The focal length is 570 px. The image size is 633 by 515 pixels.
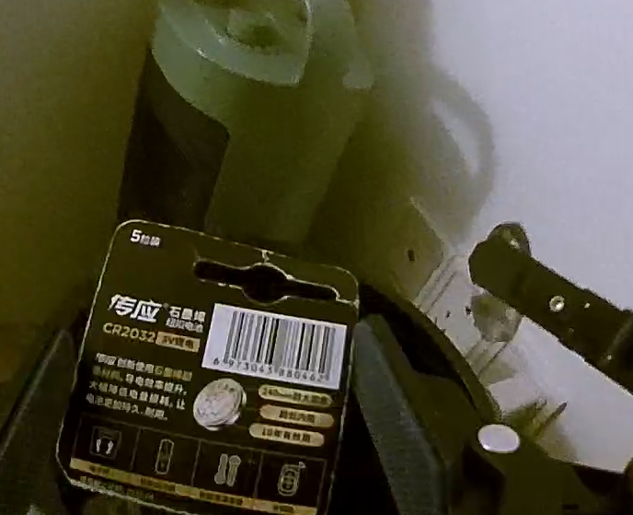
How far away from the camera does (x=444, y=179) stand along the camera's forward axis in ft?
1.729

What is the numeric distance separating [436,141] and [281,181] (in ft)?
0.570

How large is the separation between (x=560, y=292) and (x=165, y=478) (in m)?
0.138

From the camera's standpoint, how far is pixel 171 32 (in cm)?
39.2

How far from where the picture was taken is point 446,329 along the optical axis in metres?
0.551

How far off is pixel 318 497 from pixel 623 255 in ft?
1.159

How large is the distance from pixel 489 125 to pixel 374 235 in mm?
213

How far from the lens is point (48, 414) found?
3.54 inches

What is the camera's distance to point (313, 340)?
0.389ft

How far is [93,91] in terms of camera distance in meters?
0.516

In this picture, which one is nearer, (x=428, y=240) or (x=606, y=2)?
(x=606, y=2)

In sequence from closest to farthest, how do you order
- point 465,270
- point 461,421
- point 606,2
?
1. point 461,421
2. point 606,2
3. point 465,270

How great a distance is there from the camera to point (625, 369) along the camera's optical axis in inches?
6.53

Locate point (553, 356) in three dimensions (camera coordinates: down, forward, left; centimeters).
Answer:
(8.6, 44.8, -20.3)

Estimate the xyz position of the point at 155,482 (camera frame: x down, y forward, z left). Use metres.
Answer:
(0.045, 0.101, 0.029)

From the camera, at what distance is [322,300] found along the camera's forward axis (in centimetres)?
12.2

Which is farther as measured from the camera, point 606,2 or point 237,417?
point 606,2

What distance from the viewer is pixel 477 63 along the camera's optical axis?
46.6 cm

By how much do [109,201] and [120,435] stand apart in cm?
57.8

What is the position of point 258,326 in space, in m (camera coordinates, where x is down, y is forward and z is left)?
(0.014, 0.117, 0.012)

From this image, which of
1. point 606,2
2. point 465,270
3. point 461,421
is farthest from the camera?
point 465,270

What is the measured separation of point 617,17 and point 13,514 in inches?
17.17

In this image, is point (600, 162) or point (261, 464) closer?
point (261, 464)
